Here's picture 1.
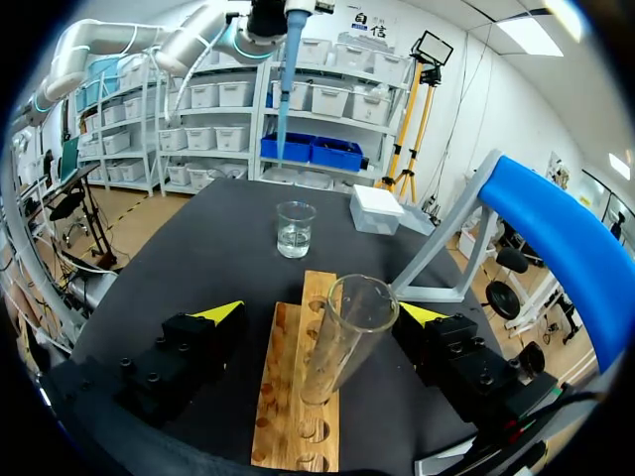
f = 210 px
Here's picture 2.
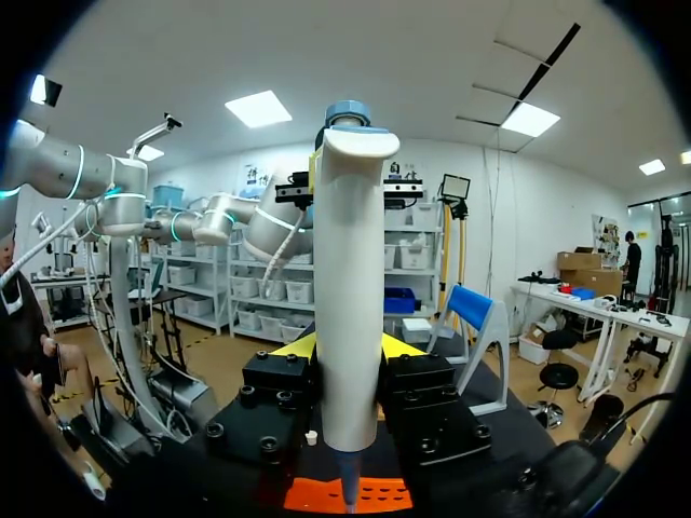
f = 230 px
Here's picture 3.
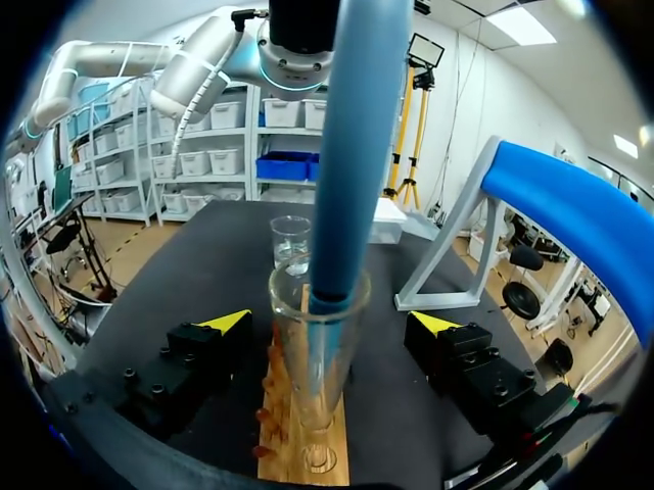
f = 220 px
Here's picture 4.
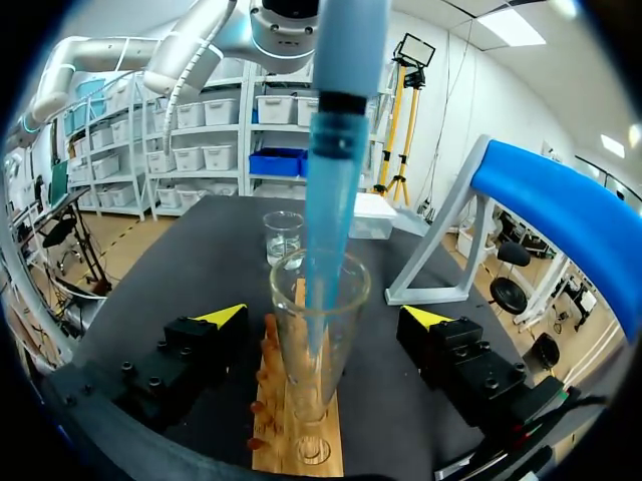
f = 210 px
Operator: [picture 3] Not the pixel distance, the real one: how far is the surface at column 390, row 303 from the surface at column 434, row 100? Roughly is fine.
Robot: 2409 millimeters
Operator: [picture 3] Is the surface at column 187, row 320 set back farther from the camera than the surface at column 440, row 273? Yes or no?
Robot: no
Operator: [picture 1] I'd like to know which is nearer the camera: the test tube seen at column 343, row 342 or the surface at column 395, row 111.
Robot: the test tube seen at column 343, row 342
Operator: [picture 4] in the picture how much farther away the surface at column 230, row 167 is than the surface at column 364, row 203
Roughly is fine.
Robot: 1246 millimeters
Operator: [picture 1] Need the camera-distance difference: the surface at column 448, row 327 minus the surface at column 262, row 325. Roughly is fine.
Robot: -181 millimeters
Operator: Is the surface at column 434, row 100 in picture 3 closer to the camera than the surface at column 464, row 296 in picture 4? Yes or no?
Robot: no
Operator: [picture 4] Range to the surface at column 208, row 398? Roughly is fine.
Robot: 146 millimeters
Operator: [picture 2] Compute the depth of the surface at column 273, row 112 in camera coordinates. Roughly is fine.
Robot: 2074 millimeters
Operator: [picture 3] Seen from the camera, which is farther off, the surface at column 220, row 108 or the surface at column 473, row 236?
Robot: the surface at column 473, row 236
